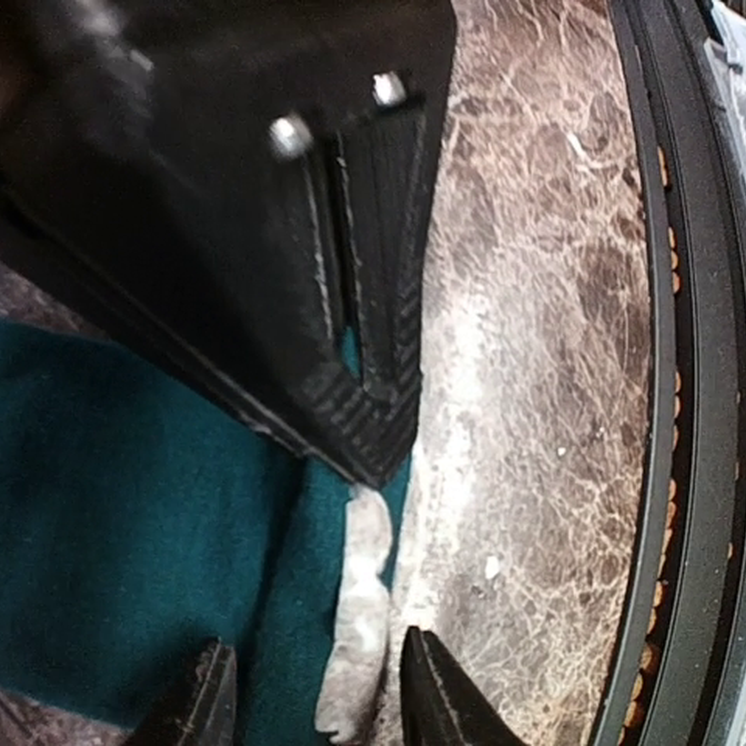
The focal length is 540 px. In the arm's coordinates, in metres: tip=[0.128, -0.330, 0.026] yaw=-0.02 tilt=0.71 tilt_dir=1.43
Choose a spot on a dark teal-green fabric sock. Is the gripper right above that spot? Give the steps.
Dark teal-green fabric sock: at (87, 524)
Spot straight below the gripper: (318, 653)
Gap right in the image ≈ -0.047 m
Gap up in the image ≈ 0.024 m
Image right, in the arm's axes = (cos(yaw), sin(yaw)) = (cos(-0.02), sin(-0.02)) = (1.000, -0.020)
Image up, in the arm's axes = (-sin(yaw), cos(yaw)) = (0.020, 1.000)
Move = gap right × image right + gap up × image up = -0.047 × (1.000, -0.020) + 0.024 × (0.020, 1.000) = (-0.047, 0.025) m
Goal = tip + move = (0.128, -0.330) + (-0.047, 0.025) = (0.081, -0.305) m
Distance to move = √((-0.047)² + 0.025²) = 0.053 m
Lined up (within 0.02 m)? 0.053 ≥ 0.02, so no
